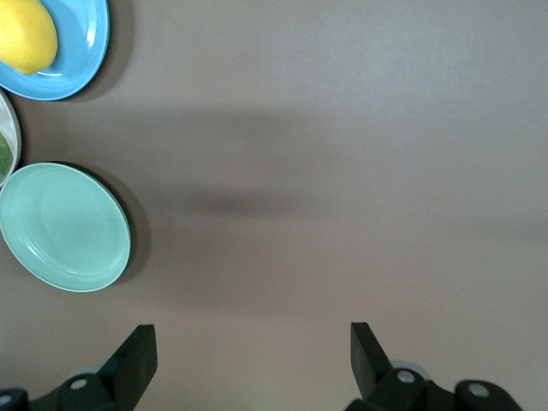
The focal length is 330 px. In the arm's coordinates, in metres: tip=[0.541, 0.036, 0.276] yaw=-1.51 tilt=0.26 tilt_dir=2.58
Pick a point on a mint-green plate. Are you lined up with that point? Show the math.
Mint-green plate: pixel (63, 226)
Where the gripper would land: (297, 185)
Gap right in the image ≈ -0.345 m
Gap up in the image ≈ -0.070 m
Image right, in the arm's axes = (cos(yaw), sin(yaw)) = (cos(-1.51), sin(-1.51)) = (0.061, -0.998)
Image up, in the arm's axes = (-sin(yaw), cos(yaw)) = (0.998, 0.061)
Move = gap right × image right + gap up × image up = -0.345 × (0.061, -0.998) + (-0.070) × (0.998, 0.061) = (-0.091, 0.340) m
Target = tip + move = (0.541, 0.036) + (-0.091, 0.340) = (0.450, 0.376) m
Length of the move = √((-0.091)² + 0.340²) = 0.352 m
Lined up (within 0.02 m)? 0.352 ≥ 0.02, so no
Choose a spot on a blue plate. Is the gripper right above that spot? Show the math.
Blue plate: pixel (80, 20)
Where the gripper would land: (297, 185)
Gap right in the image ≈ -0.254 m
Gap up in the image ≈ 0.195 m
Image right, in the arm's axes = (cos(yaw), sin(yaw)) = (cos(-1.51), sin(-1.51)) = (0.061, -0.998)
Image up, in the arm's axes = (-sin(yaw), cos(yaw)) = (0.998, 0.061)
Move = gap right × image right + gap up × image up = -0.254 × (0.061, -0.998) + 0.195 × (0.998, 0.061) = (0.179, 0.265) m
Target = tip + move = (0.541, 0.036) + (0.179, 0.265) = (0.720, 0.301) m
Length of the move = √(0.179² + 0.265²) = 0.320 m
Lined up (within 0.02 m)? 0.320 ≥ 0.02, so no
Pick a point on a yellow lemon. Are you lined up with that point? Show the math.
Yellow lemon: pixel (27, 27)
Where the gripper would land: (297, 185)
Gap right in the image ≈ -0.284 m
Gap up in the image ≈ 0.181 m
Image right, in the arm's axes = (cos(yaw), sin(yaw)) = (cos(-1.51), sin(-1.51)) = (0.061, -0.998)
Image up, in the arm's axes = (-sin(yaw), cos(yaw)) = (0.998, 0.061)
Move = gap right × image right + gap up × image up = -0.284 × (0.061, -0.998) + 0.181 × (0.998, 0.061) = (0.163, 0.294) m
Target = tip + move = (0.541, 0.036) + (0.163, 0.294) = (0.704, 0.330) m
Length of the move = √(0.163² + 0.294²) = 0.336 m
Lined up (within 0.02 m)? 0.336 ≥ 0.02, so no
